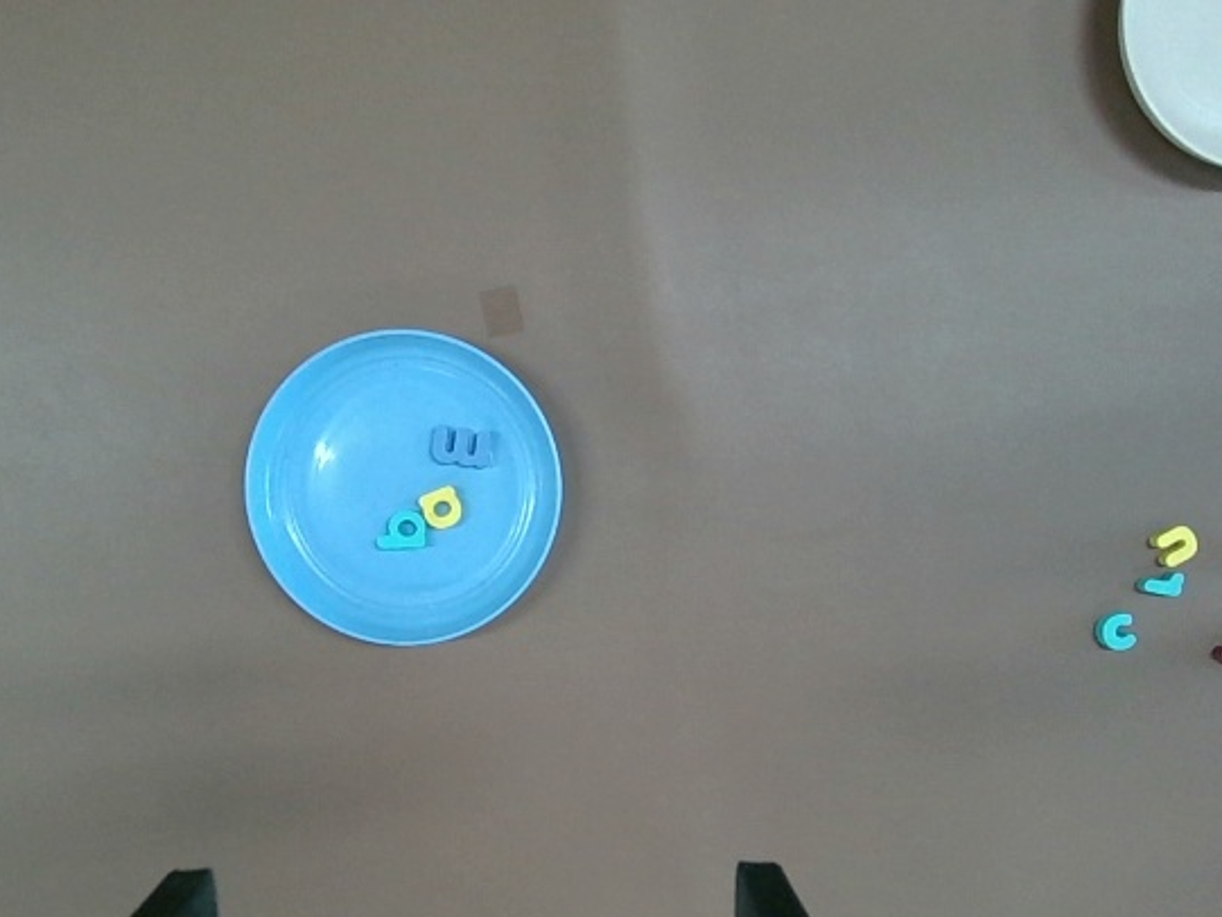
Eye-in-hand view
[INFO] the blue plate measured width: 20.0 centimetres
